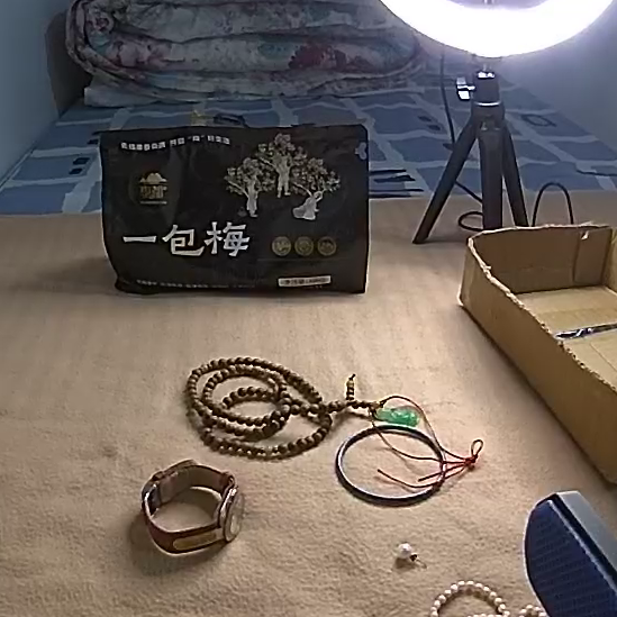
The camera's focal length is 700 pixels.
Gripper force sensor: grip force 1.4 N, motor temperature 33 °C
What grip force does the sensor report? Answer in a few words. 1.4 N
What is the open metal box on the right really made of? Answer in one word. Cardboard
Longest visible extent of the black bag at (237, 211)? A rough figure will do. 24 centimeters
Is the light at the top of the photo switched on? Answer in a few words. Yes, it is on.
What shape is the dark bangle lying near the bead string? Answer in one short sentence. It is a round ring.
how far away is the green pendant at (397, 416) from the black bag at (237, 211)
A rough figure will do. 24 centimeters
What would you say the width of the black bag at (237, 211) is? A rough figure will do. 15 centimeters
